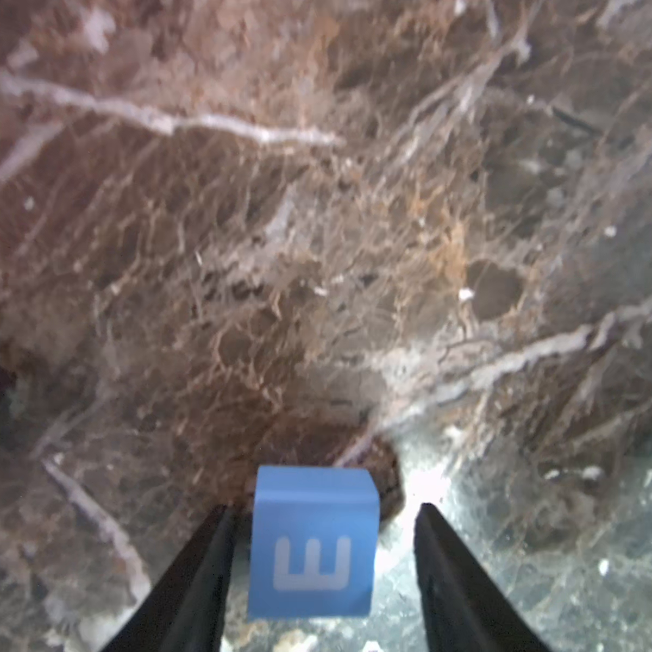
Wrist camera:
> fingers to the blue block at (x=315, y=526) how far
1.0 centimeters
